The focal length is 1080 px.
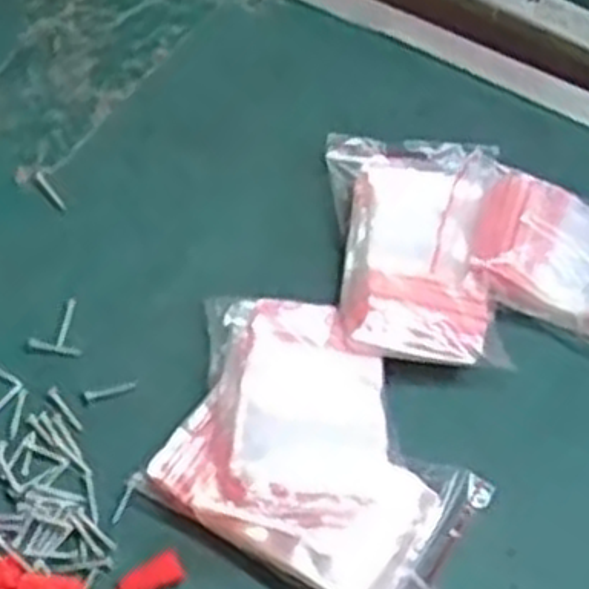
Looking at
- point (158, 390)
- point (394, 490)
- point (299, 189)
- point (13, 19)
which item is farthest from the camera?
point (13, 19)

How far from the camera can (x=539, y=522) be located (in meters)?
0.405

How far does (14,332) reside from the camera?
1.457 feet

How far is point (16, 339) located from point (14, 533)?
82 millimetres

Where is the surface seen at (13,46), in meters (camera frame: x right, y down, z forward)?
(-0.136, -0.120, 0.527)

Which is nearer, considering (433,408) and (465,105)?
(433,408)

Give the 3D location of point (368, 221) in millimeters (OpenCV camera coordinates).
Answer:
(31, -31, 452)

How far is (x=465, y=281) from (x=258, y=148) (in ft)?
0.405

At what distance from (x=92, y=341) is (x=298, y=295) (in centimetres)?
8.7

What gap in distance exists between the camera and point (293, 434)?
1.274ft

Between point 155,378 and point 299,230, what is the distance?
0.304 ft

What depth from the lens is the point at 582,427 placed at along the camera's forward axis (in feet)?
1.391

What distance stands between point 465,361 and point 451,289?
0.099ft

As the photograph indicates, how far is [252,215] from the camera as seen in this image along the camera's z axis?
0.476 meters

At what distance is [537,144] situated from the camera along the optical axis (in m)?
0.505

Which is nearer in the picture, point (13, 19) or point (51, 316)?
point (51, 316)

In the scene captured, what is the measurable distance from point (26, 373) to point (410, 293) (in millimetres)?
156

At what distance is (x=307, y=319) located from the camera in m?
0.434

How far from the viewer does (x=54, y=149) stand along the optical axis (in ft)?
1.622

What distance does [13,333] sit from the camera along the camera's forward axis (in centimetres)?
44.4

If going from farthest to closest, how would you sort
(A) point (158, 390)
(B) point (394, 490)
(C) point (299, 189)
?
(C) point (299, 189)
(A) point (158, 390)
(B) point (394, 490)

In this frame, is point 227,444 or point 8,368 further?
point 8,368

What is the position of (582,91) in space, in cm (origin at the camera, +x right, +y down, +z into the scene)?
(13.6, -9.6, 50.6)
